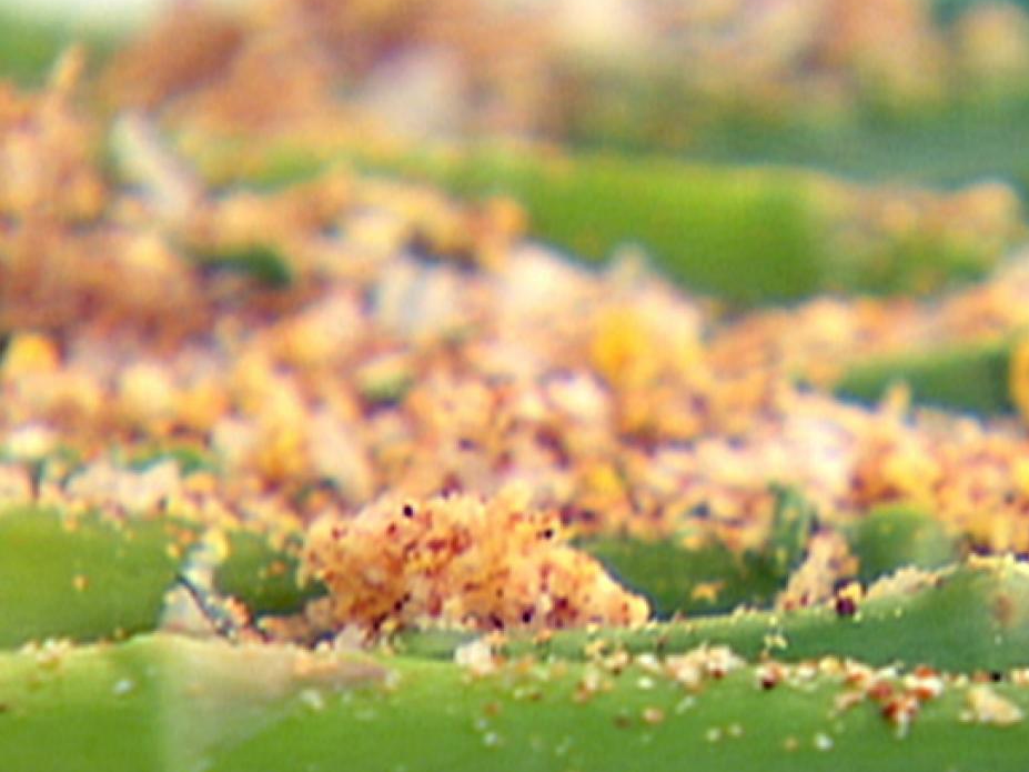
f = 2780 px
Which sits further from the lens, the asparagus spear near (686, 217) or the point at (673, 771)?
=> That's the asparagus spear near (686, 217).
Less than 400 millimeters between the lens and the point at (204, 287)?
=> Yep
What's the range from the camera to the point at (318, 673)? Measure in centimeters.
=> Depth: 12.9 centimeters.
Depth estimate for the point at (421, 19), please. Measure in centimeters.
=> Somewhere near 22.6 centimeters.
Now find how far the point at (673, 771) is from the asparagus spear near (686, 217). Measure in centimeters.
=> Best guess: 8.6 centimeters.
